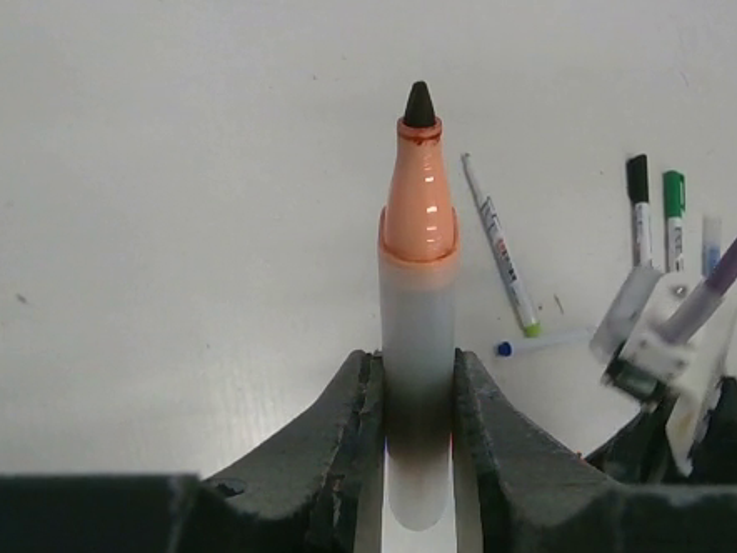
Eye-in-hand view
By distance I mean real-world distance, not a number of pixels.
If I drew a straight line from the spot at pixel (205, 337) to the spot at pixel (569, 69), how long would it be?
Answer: ~34.5 cm
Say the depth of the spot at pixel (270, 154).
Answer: ~39.2 cm
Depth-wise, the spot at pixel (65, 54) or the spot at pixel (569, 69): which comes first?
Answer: the spot at pixel (65, 54)
